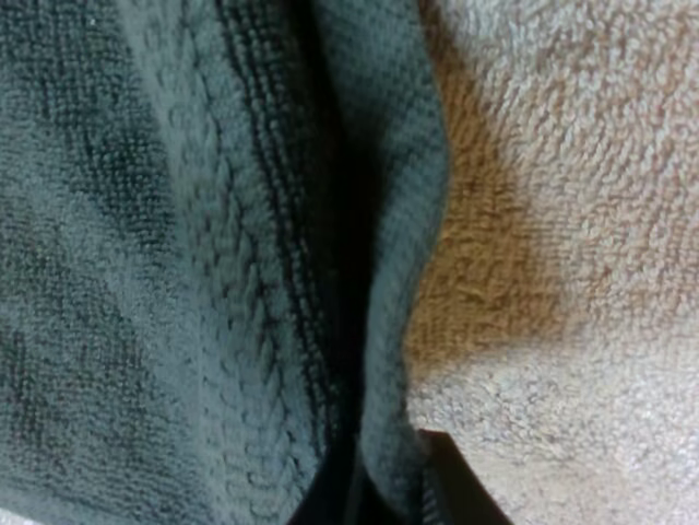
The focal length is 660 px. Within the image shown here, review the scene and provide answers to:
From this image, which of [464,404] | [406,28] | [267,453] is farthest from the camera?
[464,404]

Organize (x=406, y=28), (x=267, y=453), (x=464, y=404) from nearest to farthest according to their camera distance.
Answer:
(x=406, y=28) < (x=267, y=453) < (x=464, y=404)

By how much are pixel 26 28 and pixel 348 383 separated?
0.315 feet

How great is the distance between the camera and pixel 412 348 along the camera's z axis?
166 mm

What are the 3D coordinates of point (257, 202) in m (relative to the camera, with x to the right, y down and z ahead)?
(-0.018, -0.013, 0.122)

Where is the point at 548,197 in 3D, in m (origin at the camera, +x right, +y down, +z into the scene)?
(0.041, -0.016, 0.142)

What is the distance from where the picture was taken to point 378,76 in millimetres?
120

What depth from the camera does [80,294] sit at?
16.3 centimetres

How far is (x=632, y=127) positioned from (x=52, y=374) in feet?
0.493

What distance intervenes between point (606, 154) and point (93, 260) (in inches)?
4.57

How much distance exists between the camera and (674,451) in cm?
16.9

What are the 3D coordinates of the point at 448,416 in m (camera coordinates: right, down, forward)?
(0.024, 0.038, 0.175)

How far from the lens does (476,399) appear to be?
0.562 feet

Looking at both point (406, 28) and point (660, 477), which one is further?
point (660, 477)

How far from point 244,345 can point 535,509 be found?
0.342 ft

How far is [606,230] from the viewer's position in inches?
5.66

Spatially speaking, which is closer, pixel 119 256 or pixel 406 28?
pixel 406 28

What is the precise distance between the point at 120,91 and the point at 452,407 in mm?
109

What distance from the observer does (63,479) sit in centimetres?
18.3

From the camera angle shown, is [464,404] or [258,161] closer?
[258,161]

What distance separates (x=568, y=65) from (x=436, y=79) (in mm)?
25

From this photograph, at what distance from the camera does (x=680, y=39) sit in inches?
4.87

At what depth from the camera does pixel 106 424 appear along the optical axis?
0.177m
